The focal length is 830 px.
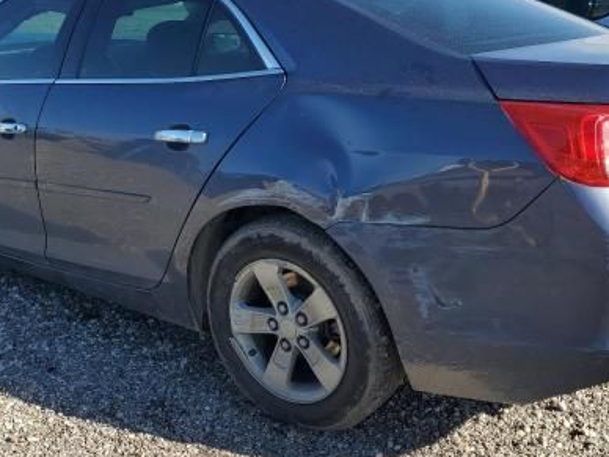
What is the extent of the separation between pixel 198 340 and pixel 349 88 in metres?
1.53

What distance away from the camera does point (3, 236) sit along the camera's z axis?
3.86m

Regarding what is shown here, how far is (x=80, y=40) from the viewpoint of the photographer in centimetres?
354

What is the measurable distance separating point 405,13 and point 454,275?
0.96 meters

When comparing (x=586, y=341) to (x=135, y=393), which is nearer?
(x=586, y=341)

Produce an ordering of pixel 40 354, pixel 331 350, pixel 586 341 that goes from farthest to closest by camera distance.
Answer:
1. pixel 40 354
2. pixel 331 350
3. pixel 586 341

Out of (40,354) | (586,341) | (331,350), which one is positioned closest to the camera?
(586,341)

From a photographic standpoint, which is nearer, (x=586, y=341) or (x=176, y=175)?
(x=586, y=341)

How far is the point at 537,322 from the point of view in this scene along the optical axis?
2401 mm

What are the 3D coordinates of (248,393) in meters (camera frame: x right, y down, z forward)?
(-0.20, 0.60, 3.08)

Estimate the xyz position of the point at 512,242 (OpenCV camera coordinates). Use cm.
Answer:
(59, 4, 236)

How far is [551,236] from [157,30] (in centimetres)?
183

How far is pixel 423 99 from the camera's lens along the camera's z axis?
2495 millimetres

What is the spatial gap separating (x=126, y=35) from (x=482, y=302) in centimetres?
187

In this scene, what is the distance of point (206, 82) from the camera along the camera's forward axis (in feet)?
9.90

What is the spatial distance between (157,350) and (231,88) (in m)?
1.26

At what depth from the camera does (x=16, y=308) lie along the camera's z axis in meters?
3.97

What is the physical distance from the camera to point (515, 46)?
270 cm

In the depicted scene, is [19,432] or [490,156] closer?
[490,156]

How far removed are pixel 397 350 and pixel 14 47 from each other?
2396 millimetres

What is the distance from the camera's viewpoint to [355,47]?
2.69 metres

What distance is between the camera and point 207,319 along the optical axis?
3197 millimetres

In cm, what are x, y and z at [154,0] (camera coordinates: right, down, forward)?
(-61, -93, 336)
